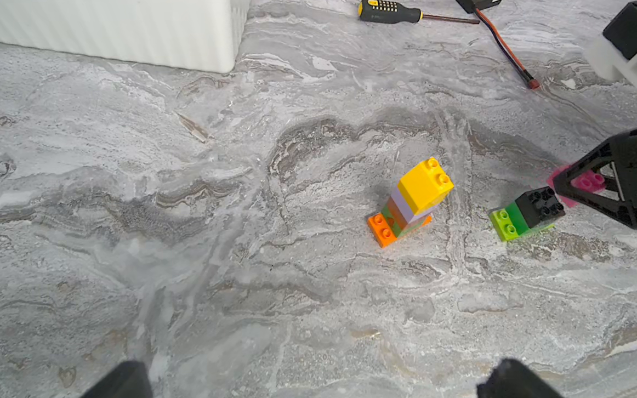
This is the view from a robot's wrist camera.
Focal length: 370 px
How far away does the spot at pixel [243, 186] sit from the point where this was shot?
approx. 15.8 inches
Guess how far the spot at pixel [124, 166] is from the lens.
approx. 15.6 inches
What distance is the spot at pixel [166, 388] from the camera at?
approx. 12.6 inches
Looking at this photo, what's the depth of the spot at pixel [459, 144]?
approx. 17.6 inches
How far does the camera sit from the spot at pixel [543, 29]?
approx. 21.7 inches
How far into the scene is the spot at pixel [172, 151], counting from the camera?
approx. 16.1 inches
